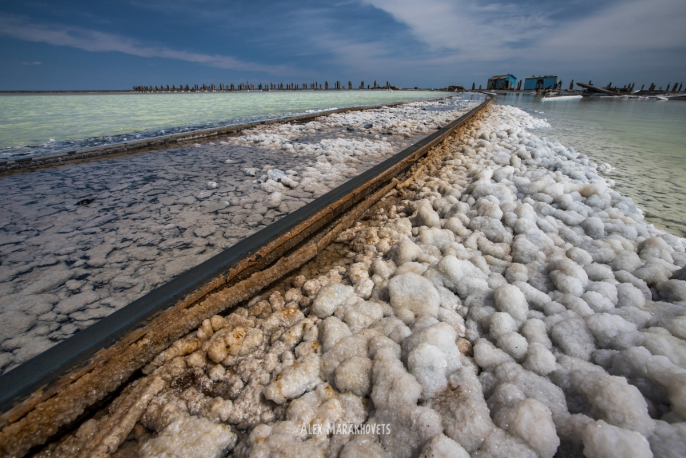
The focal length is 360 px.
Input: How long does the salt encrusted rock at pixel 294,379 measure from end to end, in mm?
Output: 108
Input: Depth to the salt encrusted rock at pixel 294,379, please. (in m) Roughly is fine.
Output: 0.63
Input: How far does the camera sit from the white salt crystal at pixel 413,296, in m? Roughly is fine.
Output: 0.79
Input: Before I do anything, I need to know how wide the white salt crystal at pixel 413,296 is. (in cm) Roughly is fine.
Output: 13
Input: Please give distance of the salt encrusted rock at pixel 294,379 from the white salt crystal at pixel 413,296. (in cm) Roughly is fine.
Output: 31
